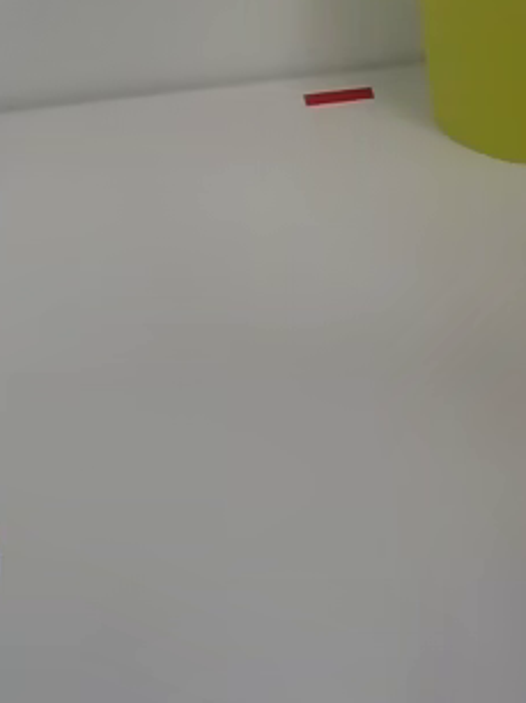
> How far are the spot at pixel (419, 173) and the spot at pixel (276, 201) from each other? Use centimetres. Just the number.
8.1
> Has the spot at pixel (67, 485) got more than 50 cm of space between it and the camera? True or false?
False.
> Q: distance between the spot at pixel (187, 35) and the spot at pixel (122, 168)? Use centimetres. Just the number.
12.2
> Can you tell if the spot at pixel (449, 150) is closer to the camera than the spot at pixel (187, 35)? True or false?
True.
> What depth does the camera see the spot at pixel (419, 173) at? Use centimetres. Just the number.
49.2
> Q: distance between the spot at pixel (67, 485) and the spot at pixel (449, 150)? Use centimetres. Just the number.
29.3
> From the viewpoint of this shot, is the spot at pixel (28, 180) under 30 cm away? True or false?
False.
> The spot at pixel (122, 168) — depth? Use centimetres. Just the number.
54.1
